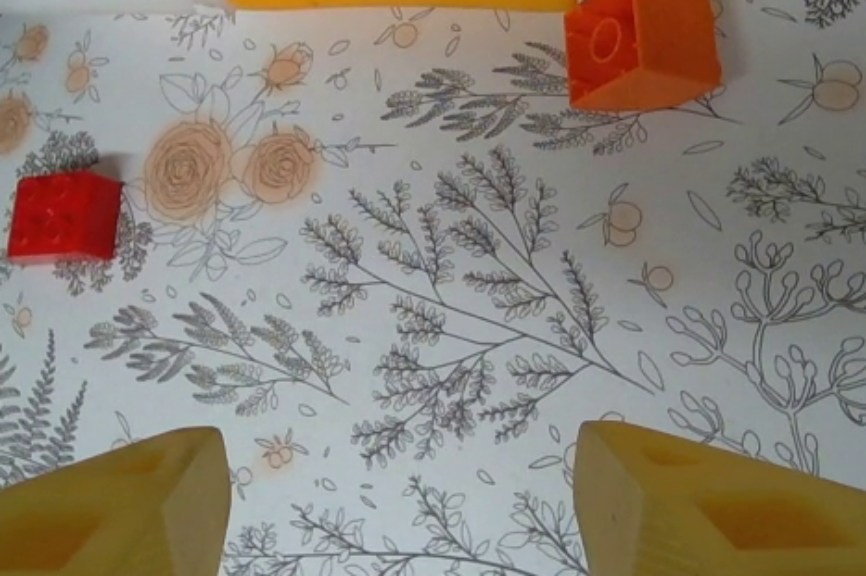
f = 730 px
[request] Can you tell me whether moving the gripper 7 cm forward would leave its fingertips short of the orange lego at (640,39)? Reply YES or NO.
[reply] YES
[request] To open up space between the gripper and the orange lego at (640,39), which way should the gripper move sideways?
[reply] Left
